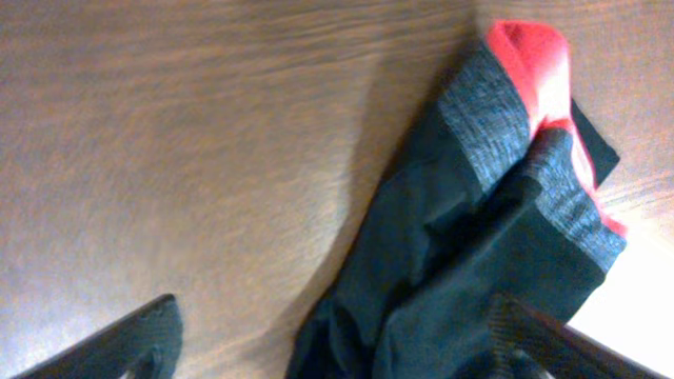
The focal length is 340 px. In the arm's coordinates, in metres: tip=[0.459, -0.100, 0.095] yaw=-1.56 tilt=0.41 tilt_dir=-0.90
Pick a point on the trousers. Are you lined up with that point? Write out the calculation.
Trousers: at (475, 262)
Spot straight below the gripper: (275, 213)
Gap right in the picture: about 0.105 m
Gap up in the picture: about -0.027 m
Picture right, in the arm's axes = (cos(yaw), sin(yaw)) = (cos(-1.56), sin(-1.56)) = (0.011, -1.000)
Picture up, in the arm's axes = (-sin(yaw), cos(yaw)) = (1.000, 0.011)
Move = gap right * picture right + gap up * picture up = 0.105 * (0.011, -1.000) + (-0.027) * (1.000, 0.011) = (-0.026, -0.105) m
Goal = tip + move = (0.459, -0.100) + (-0.026, -0.105) = (0.433, -0.205) m
Distance to move = sqrt((-0.026)^2 + (-0.105)^2) = 0.108 m
Lined up (within 0.02 m)? 0.108 >= 0.02, so no
